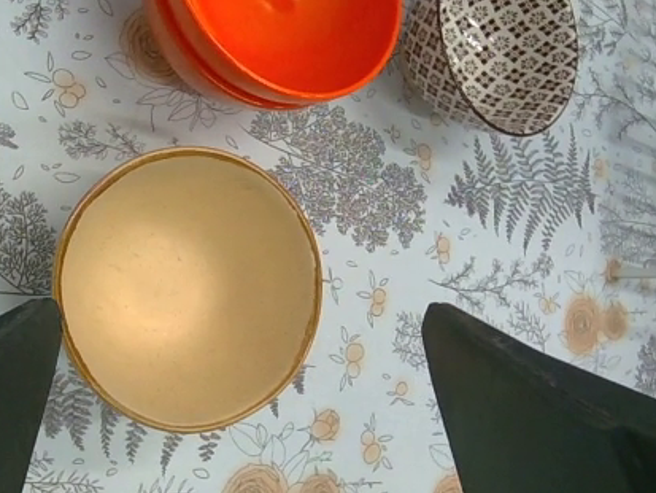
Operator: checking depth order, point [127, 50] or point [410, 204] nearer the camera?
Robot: point [127, 50]
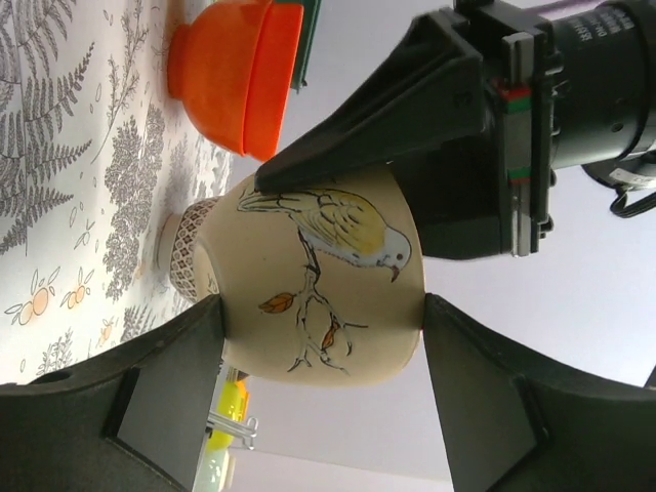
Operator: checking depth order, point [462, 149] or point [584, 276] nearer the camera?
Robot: point [462, 149]
